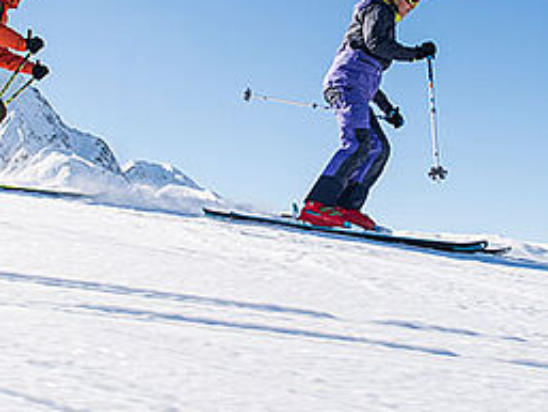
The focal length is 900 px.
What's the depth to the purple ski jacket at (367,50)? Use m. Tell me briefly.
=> Depth: 4.98 m.
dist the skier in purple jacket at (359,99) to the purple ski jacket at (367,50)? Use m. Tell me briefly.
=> I'd say 0.28 m.
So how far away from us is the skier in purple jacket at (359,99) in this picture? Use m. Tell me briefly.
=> The camera is 4.96 m from the skier in purple jacket at (359,99).
